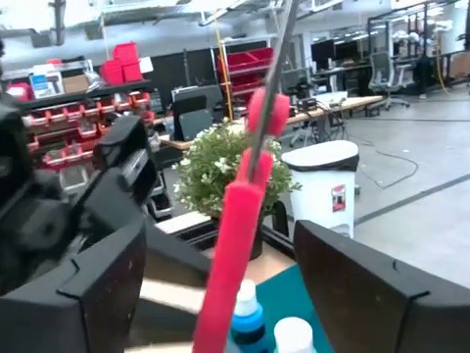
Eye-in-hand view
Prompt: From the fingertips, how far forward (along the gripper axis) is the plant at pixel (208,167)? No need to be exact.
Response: approximately 13 inches

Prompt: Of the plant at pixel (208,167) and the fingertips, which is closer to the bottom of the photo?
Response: the fingertips

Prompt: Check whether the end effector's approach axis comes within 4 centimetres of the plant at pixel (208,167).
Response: nope

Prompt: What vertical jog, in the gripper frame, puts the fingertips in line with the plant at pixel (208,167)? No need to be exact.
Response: 3 inches down

